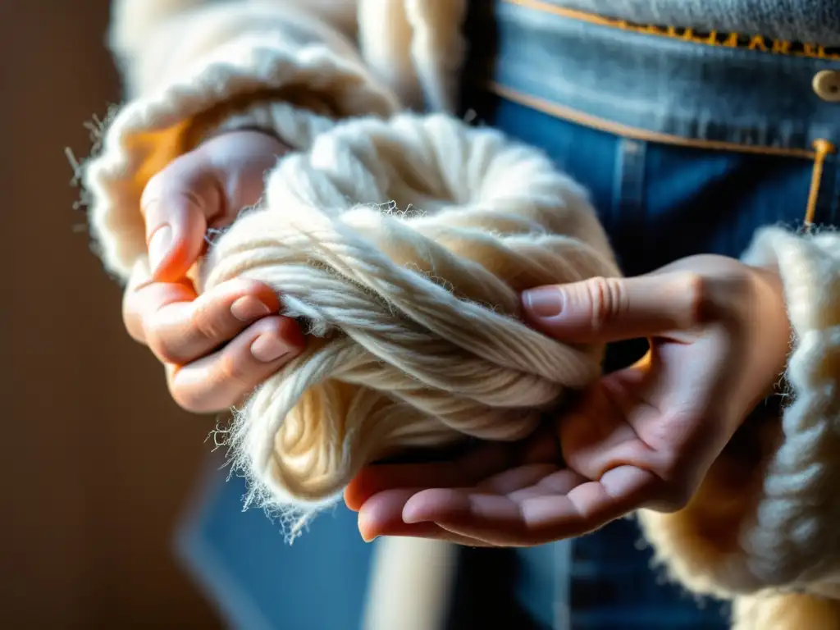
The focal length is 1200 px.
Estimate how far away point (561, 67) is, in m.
0.507
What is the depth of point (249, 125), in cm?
49.6
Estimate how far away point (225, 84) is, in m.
0.484
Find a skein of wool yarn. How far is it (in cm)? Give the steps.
Position in the image: (404, 299)
Edges: (248, 499), (524, 147)
Size in the image = √((524 − 248)² + (499 − 147)²) = 447 px
True size ≈ 16.0 cm
Distance from the camera = focal length × true size / size in the image = 1200 × 16.0 / 447 = 43.0 cm
